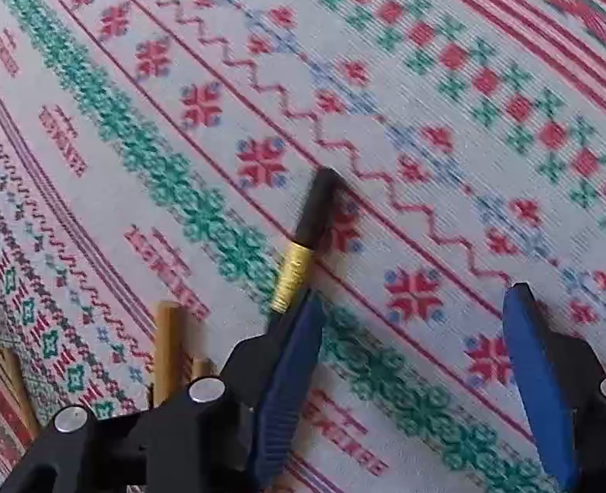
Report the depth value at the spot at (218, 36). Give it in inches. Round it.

6 in

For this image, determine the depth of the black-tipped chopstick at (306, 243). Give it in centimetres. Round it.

13 cm

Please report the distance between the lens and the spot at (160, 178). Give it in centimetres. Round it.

15 cm

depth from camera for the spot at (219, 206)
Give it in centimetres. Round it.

14 cm

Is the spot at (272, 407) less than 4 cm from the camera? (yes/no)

no

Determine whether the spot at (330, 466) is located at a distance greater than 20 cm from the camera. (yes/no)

no

